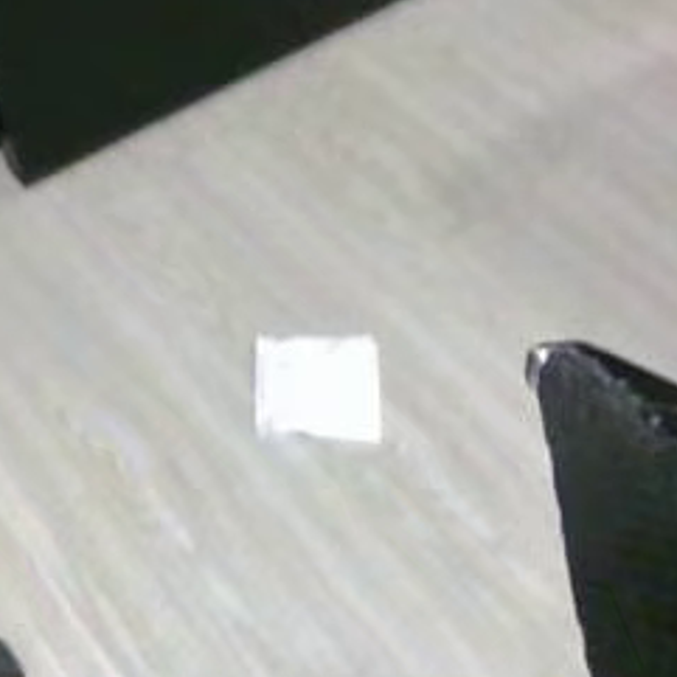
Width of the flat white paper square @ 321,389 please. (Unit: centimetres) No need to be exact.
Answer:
Around 10 centimetres across.
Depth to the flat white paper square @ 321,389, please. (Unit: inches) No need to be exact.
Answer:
The depth is 36 inches.
